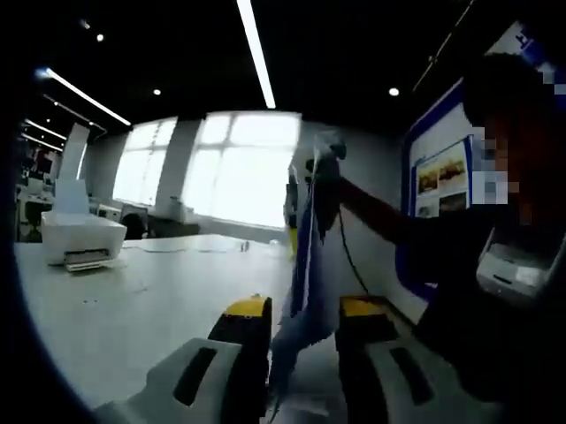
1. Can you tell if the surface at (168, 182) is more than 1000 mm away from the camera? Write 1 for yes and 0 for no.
1
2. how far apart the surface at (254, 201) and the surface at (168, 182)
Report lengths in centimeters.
Roughly 164.8 cm.
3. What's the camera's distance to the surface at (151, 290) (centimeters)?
The camera is 40.1 cm from the surface at (151, 290).
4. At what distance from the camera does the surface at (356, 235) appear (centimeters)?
The surface at (356, 235) sits about 230.3 cm away.
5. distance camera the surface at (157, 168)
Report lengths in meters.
2.614 m from the camera.
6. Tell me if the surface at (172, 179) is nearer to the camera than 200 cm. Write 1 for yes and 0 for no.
0
